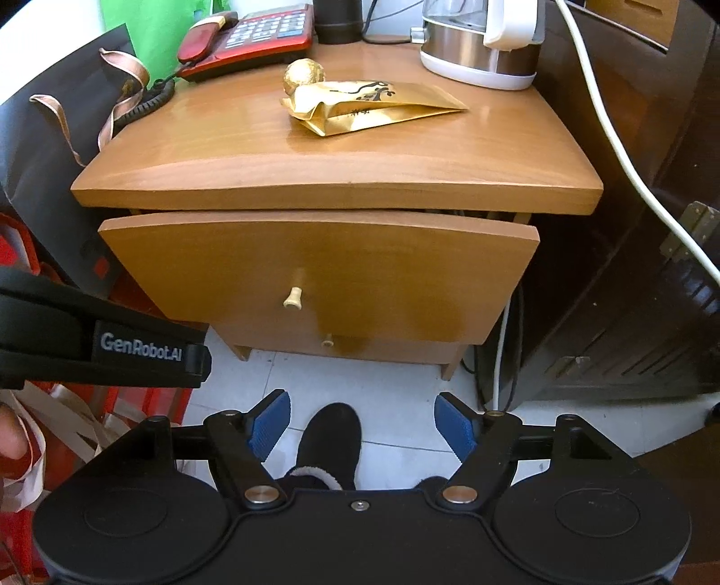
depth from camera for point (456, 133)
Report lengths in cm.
That's 21.2 cm.
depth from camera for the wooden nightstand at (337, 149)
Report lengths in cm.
That's 20.2 cm.
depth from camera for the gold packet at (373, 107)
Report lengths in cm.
That's 20.4 cm.
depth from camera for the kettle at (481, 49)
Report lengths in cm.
That's 22.8 cm.
